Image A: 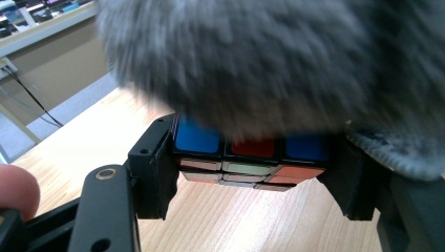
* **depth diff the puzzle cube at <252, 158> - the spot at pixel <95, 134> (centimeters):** -30.4
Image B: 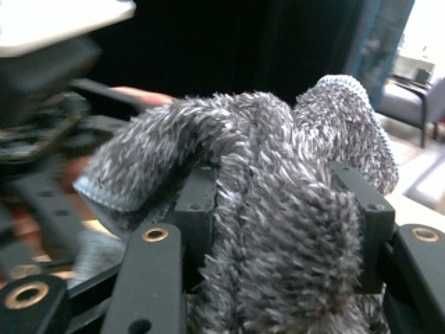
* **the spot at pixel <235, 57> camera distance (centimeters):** 144.3
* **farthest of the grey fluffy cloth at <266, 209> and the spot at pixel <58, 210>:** spot at pixel <58, 210>
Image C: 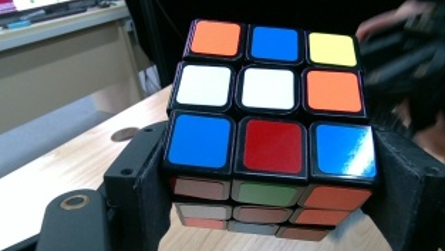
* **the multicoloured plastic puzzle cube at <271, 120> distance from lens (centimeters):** 9.0
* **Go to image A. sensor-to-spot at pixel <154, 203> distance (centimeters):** 7.8
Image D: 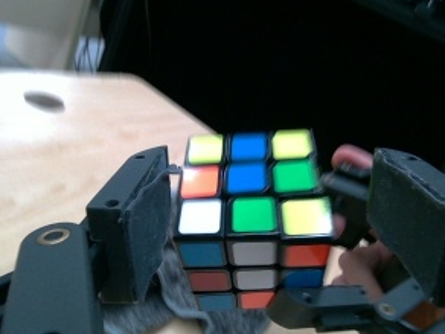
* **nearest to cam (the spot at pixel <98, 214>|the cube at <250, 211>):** spot at pixel <98, 214>
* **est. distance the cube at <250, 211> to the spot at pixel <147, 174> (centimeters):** 5.9
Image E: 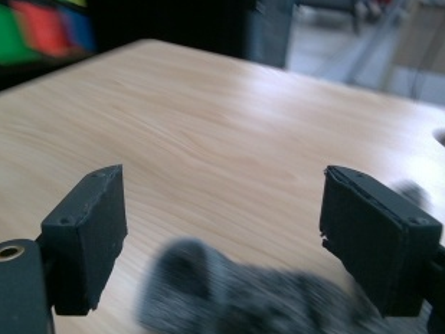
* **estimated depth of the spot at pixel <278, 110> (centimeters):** 41.2
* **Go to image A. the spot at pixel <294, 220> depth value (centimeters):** 19.5
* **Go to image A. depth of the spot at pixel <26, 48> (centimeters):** 119.2
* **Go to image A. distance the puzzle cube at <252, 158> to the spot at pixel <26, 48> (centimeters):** 157.6
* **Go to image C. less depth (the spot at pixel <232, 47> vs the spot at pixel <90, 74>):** spot at pixel <232, 47>
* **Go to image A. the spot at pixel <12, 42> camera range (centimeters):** 114.0
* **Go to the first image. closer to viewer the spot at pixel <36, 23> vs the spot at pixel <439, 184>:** spot at pixel <439, 184>
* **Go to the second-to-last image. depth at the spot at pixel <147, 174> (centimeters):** 8.9
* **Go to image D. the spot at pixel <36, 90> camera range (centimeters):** 46.5
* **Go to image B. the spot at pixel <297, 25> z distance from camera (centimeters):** 137.9
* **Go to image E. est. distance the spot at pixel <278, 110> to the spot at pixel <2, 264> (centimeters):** 38.4
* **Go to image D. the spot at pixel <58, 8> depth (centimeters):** 158.1
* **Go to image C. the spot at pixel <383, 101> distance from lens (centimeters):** 16.7
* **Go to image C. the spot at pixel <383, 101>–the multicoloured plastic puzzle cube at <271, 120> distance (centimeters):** 10.8
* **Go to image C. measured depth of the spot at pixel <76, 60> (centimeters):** 162.3
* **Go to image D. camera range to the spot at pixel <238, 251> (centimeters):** 13.5
